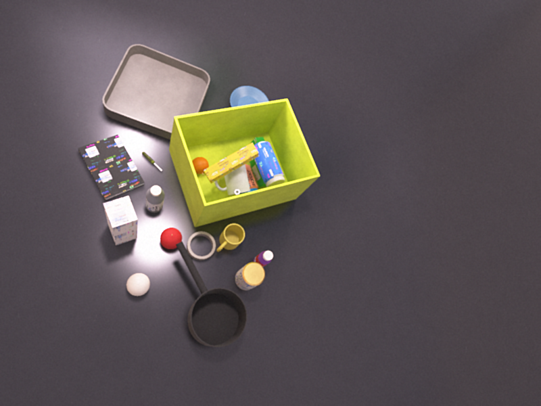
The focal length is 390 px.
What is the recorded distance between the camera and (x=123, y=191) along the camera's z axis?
4.154ft

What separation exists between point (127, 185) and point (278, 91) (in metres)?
0.740

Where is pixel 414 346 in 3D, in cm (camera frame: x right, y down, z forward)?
(52.6, 52.4, 141.9)

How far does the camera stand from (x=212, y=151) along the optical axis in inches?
56.40

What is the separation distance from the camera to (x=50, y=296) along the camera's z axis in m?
1.118

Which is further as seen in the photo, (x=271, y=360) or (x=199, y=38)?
(x=199, y=38)

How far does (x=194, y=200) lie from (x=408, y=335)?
0.919m

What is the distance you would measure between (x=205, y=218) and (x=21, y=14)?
100.0 centimetres

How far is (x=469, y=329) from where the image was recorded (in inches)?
59.71

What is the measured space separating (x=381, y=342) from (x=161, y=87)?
123.3cm

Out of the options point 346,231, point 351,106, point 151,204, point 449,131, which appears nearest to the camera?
point 151,204

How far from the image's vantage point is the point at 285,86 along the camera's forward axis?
164.5cm

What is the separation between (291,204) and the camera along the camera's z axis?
4.800 ft

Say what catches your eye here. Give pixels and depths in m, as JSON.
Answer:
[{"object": "bin", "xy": [154, 90], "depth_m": 1.444}, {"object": "can", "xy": [250, 276], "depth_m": 1.206}, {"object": "ball", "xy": [138, 284], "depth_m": 1.138}]

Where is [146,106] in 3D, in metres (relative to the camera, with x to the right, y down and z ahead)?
(-0.452, -0.351, 1.411)

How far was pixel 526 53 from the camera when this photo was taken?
2.289 meters

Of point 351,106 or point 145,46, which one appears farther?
point 351,106

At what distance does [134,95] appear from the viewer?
1412 millimetres
